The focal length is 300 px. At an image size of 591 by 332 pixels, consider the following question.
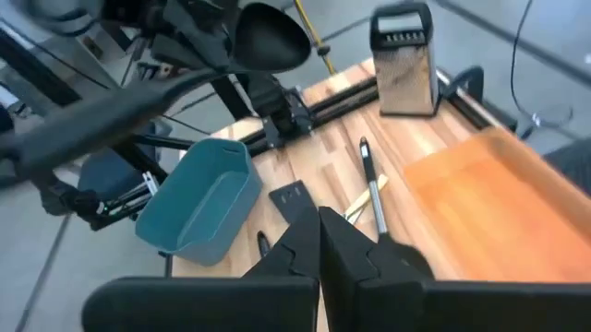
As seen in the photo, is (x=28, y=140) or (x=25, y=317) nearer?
(x=28, y=140)

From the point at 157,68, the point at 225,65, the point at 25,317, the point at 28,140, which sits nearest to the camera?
the point at 28,140

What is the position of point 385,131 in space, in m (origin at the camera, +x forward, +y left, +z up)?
(0.695, -0.214, 0.087)

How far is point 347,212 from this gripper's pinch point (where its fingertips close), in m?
0.494

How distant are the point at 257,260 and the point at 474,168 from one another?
0.456m

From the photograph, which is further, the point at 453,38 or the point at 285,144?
the point at 453,38

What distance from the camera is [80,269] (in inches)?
81.84

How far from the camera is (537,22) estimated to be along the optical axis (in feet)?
6.282

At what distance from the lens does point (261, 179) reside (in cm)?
74.9

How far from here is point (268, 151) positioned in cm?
80.4

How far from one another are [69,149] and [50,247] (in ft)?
9.685

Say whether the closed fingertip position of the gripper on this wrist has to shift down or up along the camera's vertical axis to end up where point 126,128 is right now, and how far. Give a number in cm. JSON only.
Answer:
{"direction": "up", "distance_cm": 4.4}

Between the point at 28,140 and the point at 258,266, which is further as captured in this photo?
the point at 28,140

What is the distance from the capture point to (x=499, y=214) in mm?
491

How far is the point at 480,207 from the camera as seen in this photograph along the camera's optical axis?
20.01 inches

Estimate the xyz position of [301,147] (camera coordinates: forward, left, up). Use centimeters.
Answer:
(76.8, -2.1, 5.5)

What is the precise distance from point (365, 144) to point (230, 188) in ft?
1.148

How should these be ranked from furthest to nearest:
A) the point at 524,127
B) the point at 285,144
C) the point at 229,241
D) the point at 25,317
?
the point at 25,317, the point at 524,127, the point at 285,144, the point at 229,241

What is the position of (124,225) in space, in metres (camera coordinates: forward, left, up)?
(2.209, 1.252, -0.421)

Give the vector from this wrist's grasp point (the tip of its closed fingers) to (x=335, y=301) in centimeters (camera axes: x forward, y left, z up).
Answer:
(-3.2, 0.0, -1.6)

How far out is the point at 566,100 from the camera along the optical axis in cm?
150.3

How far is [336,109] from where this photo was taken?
78.5 cm

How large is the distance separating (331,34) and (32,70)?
8.812 feet

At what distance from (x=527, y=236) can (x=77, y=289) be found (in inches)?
96.34

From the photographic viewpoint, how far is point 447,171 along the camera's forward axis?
56.8cm

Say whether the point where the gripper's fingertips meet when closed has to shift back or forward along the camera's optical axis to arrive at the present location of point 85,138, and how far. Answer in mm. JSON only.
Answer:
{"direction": "forward", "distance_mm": 56}

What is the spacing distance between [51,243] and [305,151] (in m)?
2.677
